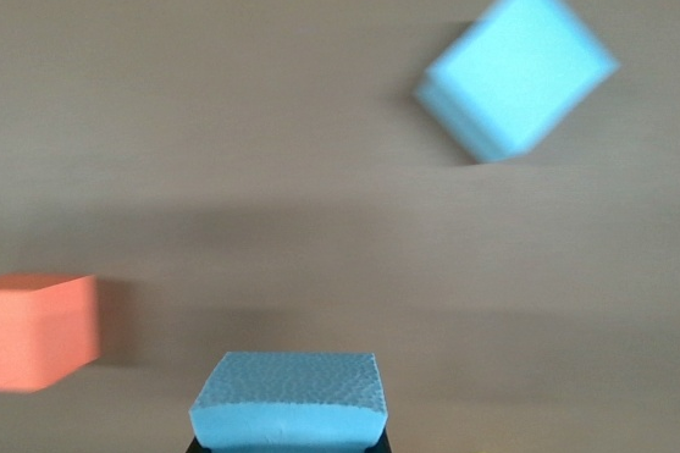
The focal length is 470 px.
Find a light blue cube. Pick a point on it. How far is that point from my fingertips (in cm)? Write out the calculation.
Where the fingertips would meet: at (291, 446), depth ≈ 16.4 cm
Light blue cube: at (524, 65), depth ≈ 23.0 cm
Forward = object depth - fingertip depth = 23.0 - 16.4 = 6.6 cm
Right of the fingertips ≈ 11.0 cm
Down from the fingertips ≈ -16.2 cm
Total distance = √(forward² + right² + down²) = √(6.6² + 11.0² + (-16.2)²) = 20.7 cm
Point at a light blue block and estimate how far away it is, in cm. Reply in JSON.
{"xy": [286, 421], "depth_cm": 13.3}
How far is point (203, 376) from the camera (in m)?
0.335
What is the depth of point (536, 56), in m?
0.229
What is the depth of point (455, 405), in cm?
32.3
